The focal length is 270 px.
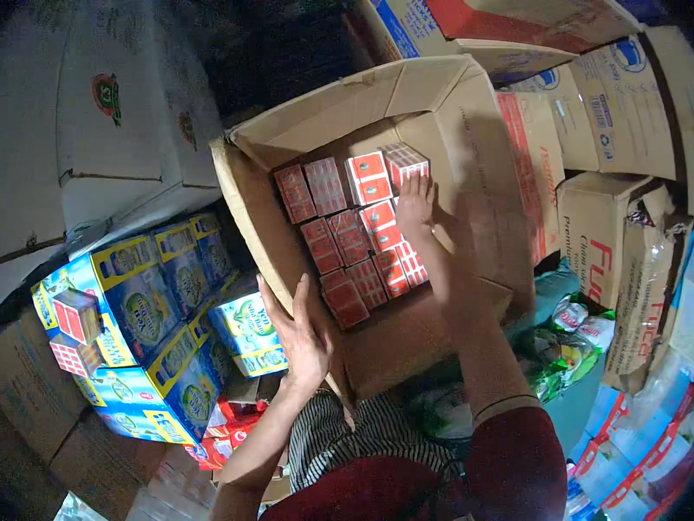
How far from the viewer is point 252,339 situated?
0.69 metres

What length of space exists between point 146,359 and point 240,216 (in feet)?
1.30

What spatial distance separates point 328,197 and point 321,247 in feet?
0.40

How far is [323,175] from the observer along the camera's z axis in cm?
61.3

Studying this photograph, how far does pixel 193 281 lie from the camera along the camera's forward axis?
67.4cm

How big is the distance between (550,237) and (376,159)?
0.52m

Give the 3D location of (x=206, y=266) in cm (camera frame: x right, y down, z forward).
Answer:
(-45.8, 1.9, 78.7)

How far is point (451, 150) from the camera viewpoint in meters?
0.47

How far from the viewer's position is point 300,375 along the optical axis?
12.53 inches

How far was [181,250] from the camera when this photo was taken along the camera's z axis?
0.65 metres

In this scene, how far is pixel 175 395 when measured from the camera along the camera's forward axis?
442mm

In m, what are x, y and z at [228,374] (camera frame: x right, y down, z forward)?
(-0.352, 0.342, 0.693)

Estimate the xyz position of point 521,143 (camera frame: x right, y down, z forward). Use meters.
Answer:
(0.438, -0.292, 0.517)

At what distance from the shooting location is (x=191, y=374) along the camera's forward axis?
1.748 ft

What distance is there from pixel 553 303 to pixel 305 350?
1.964 feet

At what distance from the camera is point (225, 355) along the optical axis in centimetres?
70.9
